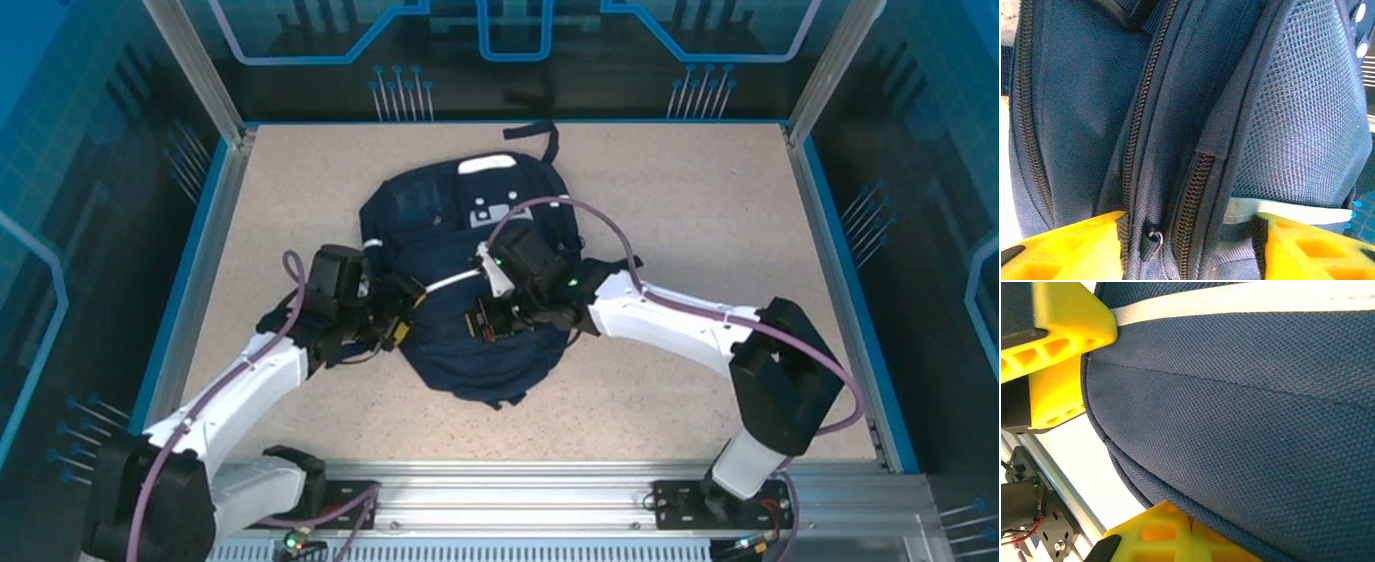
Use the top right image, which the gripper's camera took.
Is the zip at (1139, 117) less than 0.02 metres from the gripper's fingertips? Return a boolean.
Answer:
False
